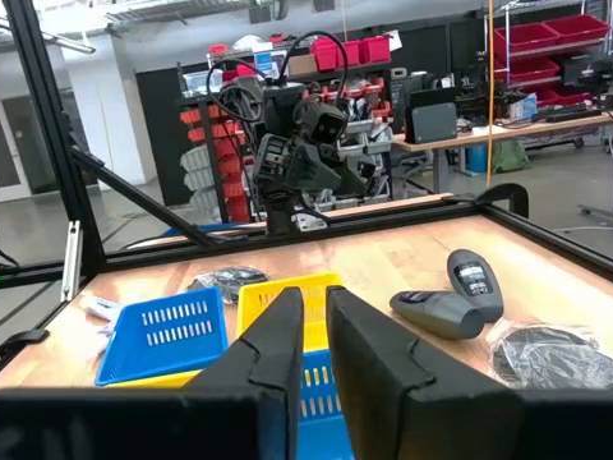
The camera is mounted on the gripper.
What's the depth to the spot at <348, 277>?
23.4 in
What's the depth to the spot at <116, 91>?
187.7 in
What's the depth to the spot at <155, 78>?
177.4 in
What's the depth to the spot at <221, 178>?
109.9 in
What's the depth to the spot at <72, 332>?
21.2 in
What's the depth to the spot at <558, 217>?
122.3 in
